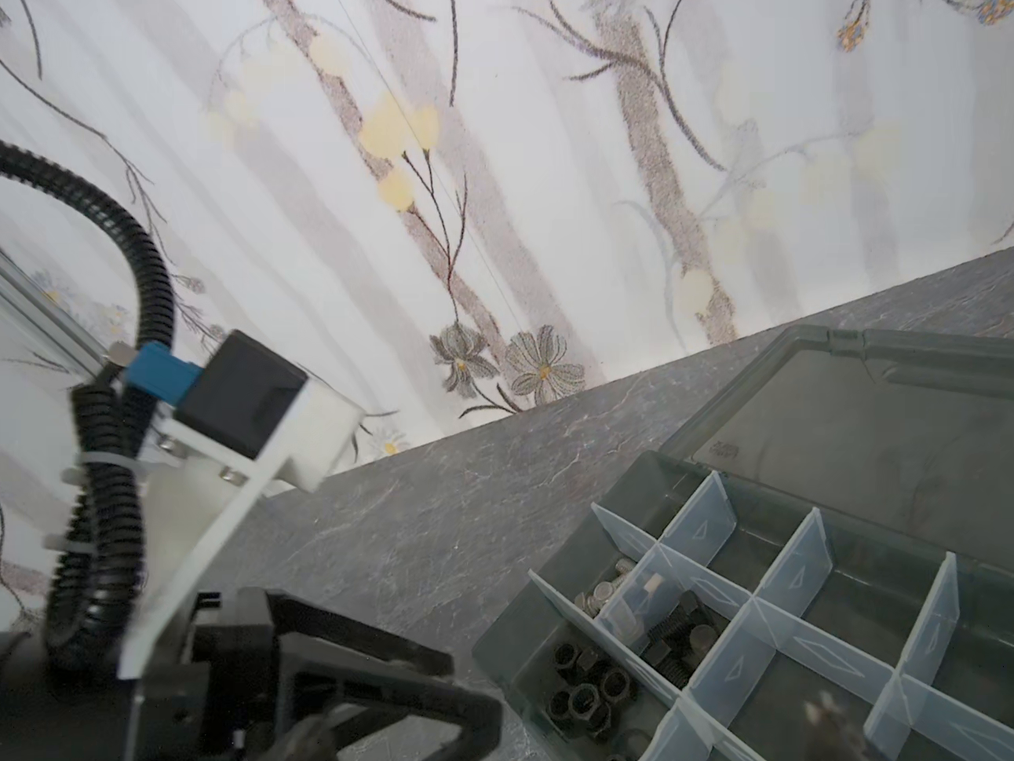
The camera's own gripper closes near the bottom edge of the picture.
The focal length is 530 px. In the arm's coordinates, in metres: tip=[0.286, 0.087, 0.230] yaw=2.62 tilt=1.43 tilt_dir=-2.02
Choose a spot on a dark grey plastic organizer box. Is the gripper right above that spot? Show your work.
Dark grey plastic organizer box: pixel (953, 523)
Where the gripper would land: below the image
Gap right in the image ≈ 0.148 m
Gap up in the image ≈ 0.182 m
Image right, in the arm's axes = (cos(yaw), sin(yaw)) = (cos(2.62), sin(2.62)) = (-0.867, 0.498)
Image up, in the arm's axes = (-sin(yaw), cos(yaw)) = (-0.498, -0.867)
Move = gap right × image right + gap up × image up = 0.148 × (-0.867, 0.498) + 0.182 × (-0.498, -0.867) = (-0.219, -0.084) m
New position = tip + move = (0.286, 0.087) + (-0.219, -0.084) = (0.067, 0.003) m
Length of the move = √((-0.219)² + (-0.084)²) = 0.235 m
Lined up (within 0.02 m)? 0.235 ≥ 0.02, so no
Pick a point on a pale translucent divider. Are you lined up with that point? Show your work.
Pale translucent divider: pixel (702, 526)
Where the gripper would land: below the image
Gap right in the image ≈ 0.012 m
Gap up in the image ≈ 0.214 m
Image right, in the arm's axes = (cos(yaw), sin(yaw)) = (cos(2.62), sin(2.62)) = (-0.867, 0.498)
Image up, in the arm's axes = (-sin(yaw), cos(yaw)) = (-0.498, -0.867)
Move = gap right × image right + gap up × image up = 0.012 × (-0.867, 0.498) + 0.214 × (-0.498, -0.867) = (-0.117, -0.180) m
New position = tip + move = (0.286, 0.087) + (-0.117, -0.180) = (0.169, -0.093) m
Length of the move = √((-0.117)² + (-0.180)²) = 0.215 m
Lined up (within 0.02 m)? 0.215 ≥ 0.02, so no
